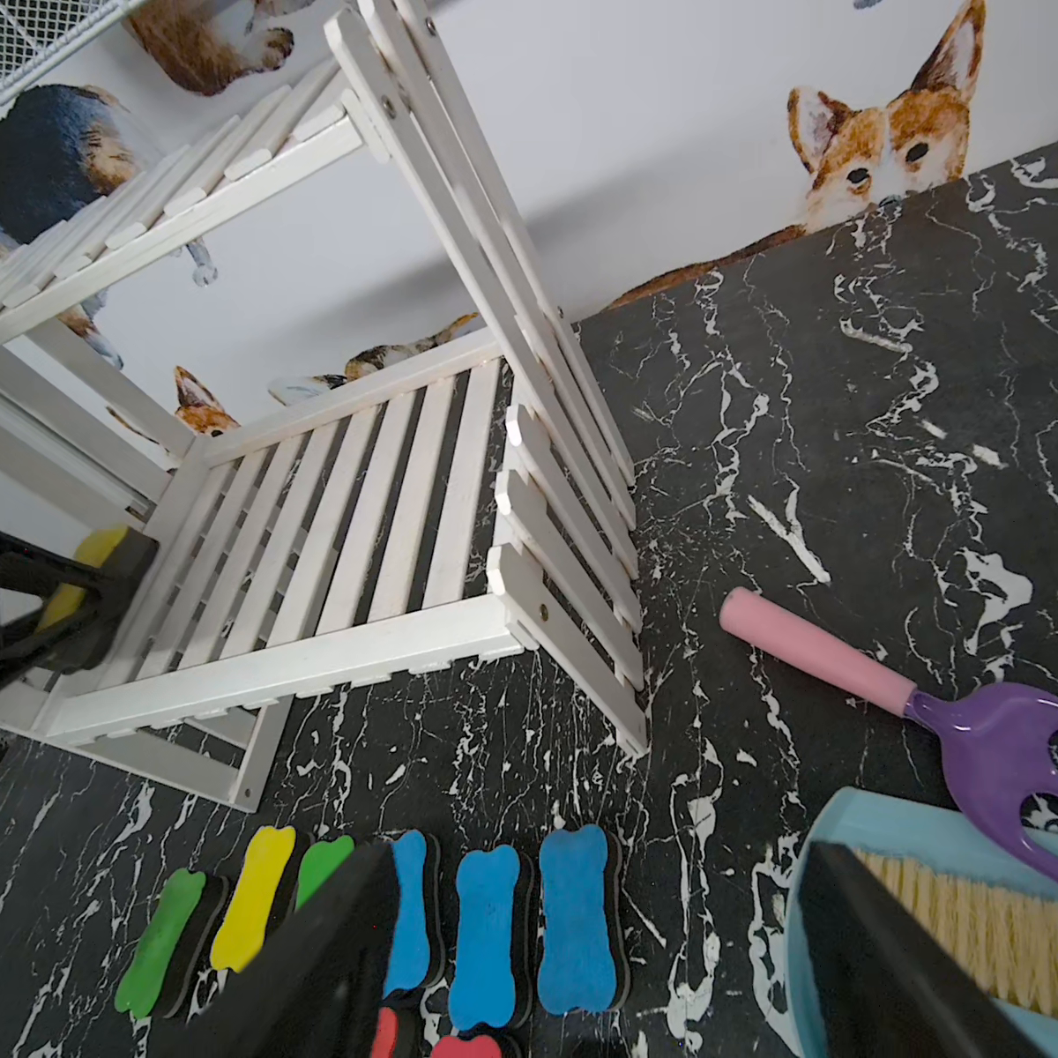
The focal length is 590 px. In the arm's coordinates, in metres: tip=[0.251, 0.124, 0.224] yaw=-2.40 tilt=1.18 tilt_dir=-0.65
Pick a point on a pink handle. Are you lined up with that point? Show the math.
Pink handle: pixel (752, 619)
Spot straight below the gripper: (815, 990)
Offset right in the image ~ 0.003 m
Offset up in the image ~ 0.152 m
Image right, in the arm's axes = (cos(yaw), sin(yaw)) = (cos(-2.40), sin(-2.40)) = (-0.737, -0.675)
Image up, in the arm's axes = (-sin(yaw), cos(yaw)) = (0.675, -0.737)
Move = offset right * image right + offset up * image up = 0.003 * (-0.737, -0.675) + 0.152 * (0.675, -0.737) = (0.100, -0.114) m
Goal = tip + move = (0.251, 0.124) + (0.100, -0.114) = (0.351, 0.010) m
Distance to move = sqrt(0.100**2 + (-0.114)**2) = 0.152 m
Lined up (within 0.02 m)? 0.152 >= 0.02, so no
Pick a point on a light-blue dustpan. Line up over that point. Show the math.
Light-blue dustpan: pixel (882, 824)
Spot straight below the gripper: (815, 990)
Offset right in the image ~ 0.041 m
Offset up in the image ~ 0.056 m
Image right, in the arm's axes = (cos(yaw), sin(yaw)) = (cos(-2.40), sin(-2.40)) = (-0.737, -0.675)
Image up, in the arm's axes = (-sin(yaw), cos(yaw)) = (0.675, -0.737)
Move = offset right * image right + offset up * image up = 0.041 * (-0.737, -0.675) + 0.056 * (0.675, -0.737) = (0.008, -0.069) m
Goal = tip + move = (0.251, 0.124) + (0.008, -0.069) = (0.259, 0.055) m
Distance to move = sqrt(0.008**2 + (-0.069)**2) = 0.069 m
Lined up to begin with (within 0.02 m)? 0.069 >= 0.02, so no
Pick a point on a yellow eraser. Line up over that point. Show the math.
Yellow eraser: pixel (270, 850)
Spot straight below the gripper: (815, 990)
Offset right in the image ~ -0.314 m
Offset up in the image ~ 0.070 m
Image right, in the arm's axes = (cos(yaw), sin(yaw)) = (cos(-2.40), sin(-2.40)) = (-0.737, -0.675)
Image up, in the arm's axes = (-sin(yaw), cos(yaw)) = (0.675, -0.737)
Move = offset right * image right + offset up * image up = -0.314 * (-0.737, -0.675) + 0.070 * (0.675, -0.737) = (0.279, 0.160) m
Goal = tip + move = (0.251, 0.124) + (0.279, 0.160) = (0.530, 0.284) m
Distance to move = sqrt(0.279**2 + 0.160**2) = 0.322 m
Lined up to begin with (within 0.02 m)? 0.322 >= 0.02, so no
